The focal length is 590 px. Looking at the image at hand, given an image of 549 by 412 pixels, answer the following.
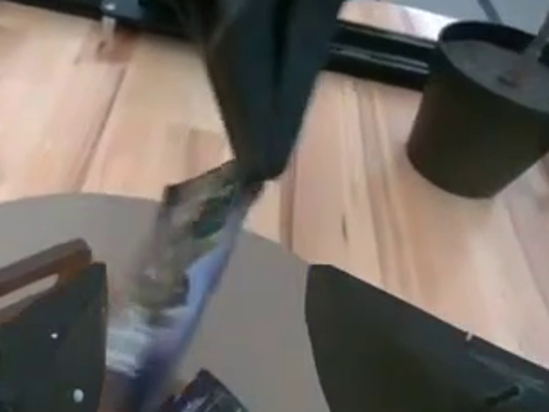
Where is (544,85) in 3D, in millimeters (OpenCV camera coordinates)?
(190, -87, 462)

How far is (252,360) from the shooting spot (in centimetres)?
33.1

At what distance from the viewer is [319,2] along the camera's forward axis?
0.143 metres

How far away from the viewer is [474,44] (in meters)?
0.483

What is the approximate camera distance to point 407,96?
1.900 feet

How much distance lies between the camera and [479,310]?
0.412 meters

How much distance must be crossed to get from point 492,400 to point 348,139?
0.446 metres

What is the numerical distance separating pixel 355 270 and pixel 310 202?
2.46 inches

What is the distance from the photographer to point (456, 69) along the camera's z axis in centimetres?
43.3

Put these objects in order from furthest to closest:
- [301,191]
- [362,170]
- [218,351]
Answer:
[362,170], [301,191], [218,351]

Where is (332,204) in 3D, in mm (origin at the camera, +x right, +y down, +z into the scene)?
(39, -2, 442)

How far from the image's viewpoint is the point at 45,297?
0.271ft

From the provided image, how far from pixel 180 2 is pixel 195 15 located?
1.1 cm

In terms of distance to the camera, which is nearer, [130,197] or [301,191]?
[130,197]

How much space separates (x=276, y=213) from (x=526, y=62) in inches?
8.08

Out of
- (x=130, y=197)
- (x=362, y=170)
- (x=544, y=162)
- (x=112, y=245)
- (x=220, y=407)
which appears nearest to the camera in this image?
(x=220, y=407)

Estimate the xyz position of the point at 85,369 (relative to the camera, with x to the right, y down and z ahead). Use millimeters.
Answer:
(-27, 23, 80)

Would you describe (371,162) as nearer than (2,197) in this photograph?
No

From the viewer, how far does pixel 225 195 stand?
14.7 centimetres

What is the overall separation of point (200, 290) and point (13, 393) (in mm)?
87

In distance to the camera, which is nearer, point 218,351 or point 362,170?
point 218,351

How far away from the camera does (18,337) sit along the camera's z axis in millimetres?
69

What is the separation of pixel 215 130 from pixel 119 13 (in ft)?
0.494
